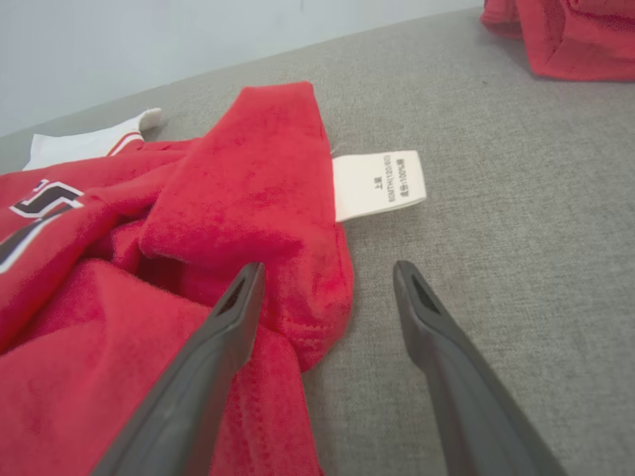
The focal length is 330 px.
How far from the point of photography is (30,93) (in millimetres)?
535

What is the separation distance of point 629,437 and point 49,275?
0.170 meters

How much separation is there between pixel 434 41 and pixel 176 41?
0.389 metres

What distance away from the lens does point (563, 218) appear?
113mm

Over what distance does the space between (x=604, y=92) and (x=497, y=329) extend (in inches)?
5.51

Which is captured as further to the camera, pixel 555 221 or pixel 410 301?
pixel 555 221

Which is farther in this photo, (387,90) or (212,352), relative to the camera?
(387,90)

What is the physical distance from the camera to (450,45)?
21.4 cm

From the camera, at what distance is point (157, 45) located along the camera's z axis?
1.532 feet

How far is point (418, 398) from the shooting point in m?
0.094

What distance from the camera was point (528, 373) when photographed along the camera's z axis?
0.294 feet

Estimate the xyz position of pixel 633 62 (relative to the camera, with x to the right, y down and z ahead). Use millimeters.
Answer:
(151, -84, 139)

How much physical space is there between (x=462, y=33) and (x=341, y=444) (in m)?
0.263

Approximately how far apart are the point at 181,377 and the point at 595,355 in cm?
11.1

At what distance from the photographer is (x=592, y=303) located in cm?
9.5

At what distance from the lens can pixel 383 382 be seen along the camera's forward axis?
9.9 cm

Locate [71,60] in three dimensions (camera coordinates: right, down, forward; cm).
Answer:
(-36.8, -26.5, 48.9)

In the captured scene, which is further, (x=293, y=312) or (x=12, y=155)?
(x=12, y=155)

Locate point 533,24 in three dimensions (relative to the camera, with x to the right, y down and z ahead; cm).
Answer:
(11.3, -11.2, 15.8)

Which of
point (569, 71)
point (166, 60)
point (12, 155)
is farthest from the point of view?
point (166, 60)

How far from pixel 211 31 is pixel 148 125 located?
290 mm

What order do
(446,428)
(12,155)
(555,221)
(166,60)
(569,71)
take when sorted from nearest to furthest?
(446,428) → (555,221) → (569,71) → (12,155) → (166,60)

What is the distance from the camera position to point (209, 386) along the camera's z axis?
69 mm
